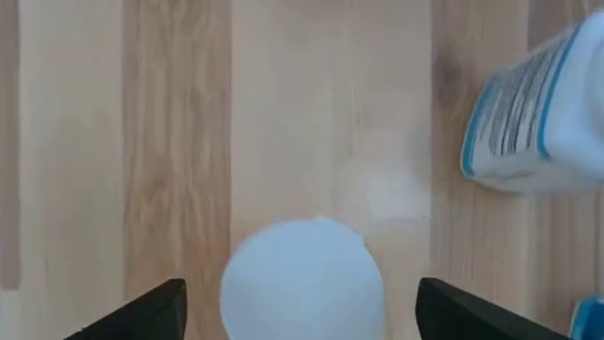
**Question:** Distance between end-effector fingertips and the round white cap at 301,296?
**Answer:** ~4 millimeters

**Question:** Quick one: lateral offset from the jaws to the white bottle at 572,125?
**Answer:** right: 79 millimeters

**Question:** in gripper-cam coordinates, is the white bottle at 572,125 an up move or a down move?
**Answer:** up

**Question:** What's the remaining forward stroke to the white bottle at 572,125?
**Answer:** ~30 millimeters

